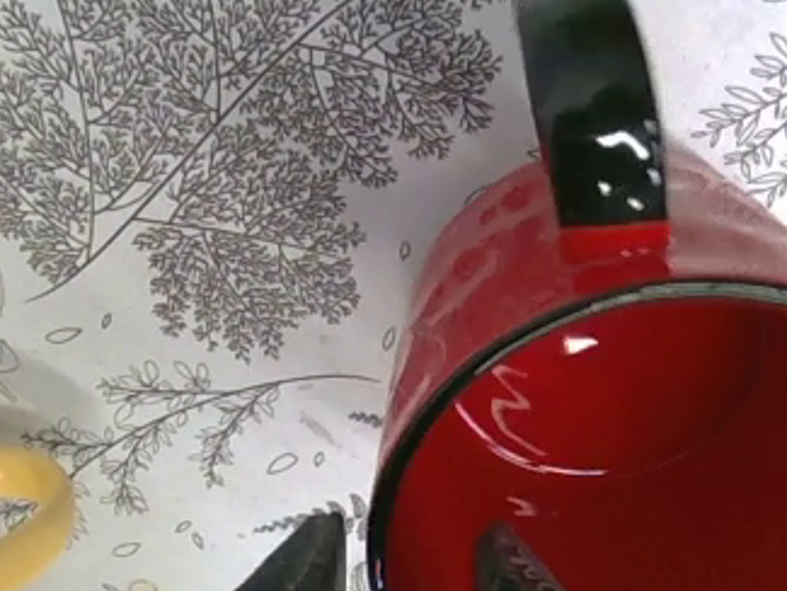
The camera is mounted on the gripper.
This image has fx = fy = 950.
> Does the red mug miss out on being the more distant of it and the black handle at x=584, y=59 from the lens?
No.
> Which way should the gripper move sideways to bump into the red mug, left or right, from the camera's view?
Right.
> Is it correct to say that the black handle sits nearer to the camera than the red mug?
Yes.
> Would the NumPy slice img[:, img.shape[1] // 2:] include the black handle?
Yes.
